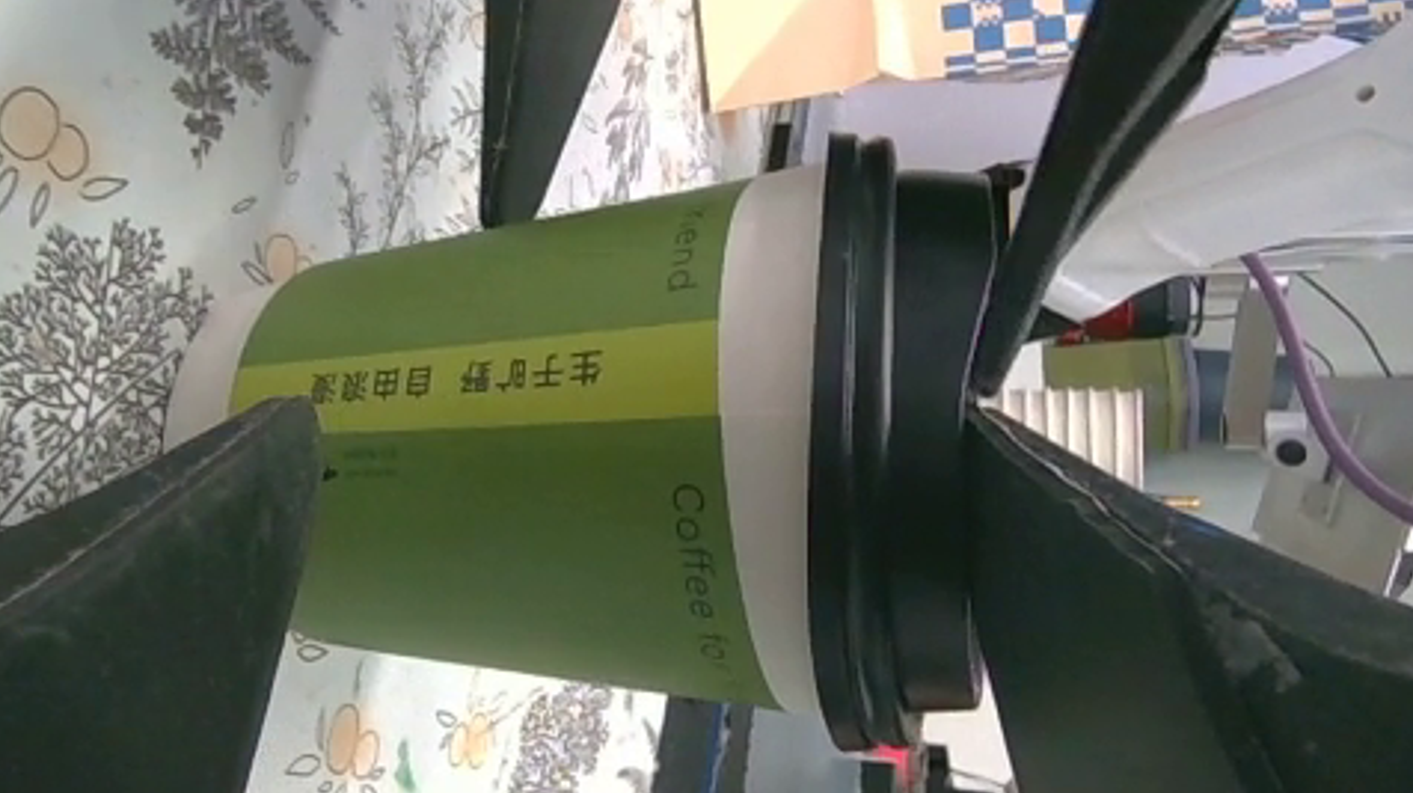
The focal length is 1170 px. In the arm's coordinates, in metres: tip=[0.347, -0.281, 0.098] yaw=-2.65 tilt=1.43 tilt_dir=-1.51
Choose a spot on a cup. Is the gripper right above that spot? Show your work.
Cup: at (550, 458)
Going straight down, the gripper lands at: (612, 428)
Offset right in the image ~ 0.000 m
Offset up in the image ~ -0.004 m
Image right, in the arm's axes = (cos(yaw), sin(yaw)) = (cos(-2.65), sin(-2.65)) = (-0.882, -0.472)
Image up, in the arm's axes = (-sin(yaw), cos(yaw)) = (0.472, -0.882)
Move = offset right * image right + offset up * image up = 0.000 * (-0.882, -0.472) + (-0.004) * (0.472, -0.882) = (-0.002, 0.004) m
New position = tip + move = (0.347, -0.281) + (-0.002, 0.004) = (0.345, -0.277) m
Length of the move = sqrt((-0.002)**2 + 0.004**2) = 0.004 m
Lined up (within 0.02 m)? 0.004 < 0.02, so yes
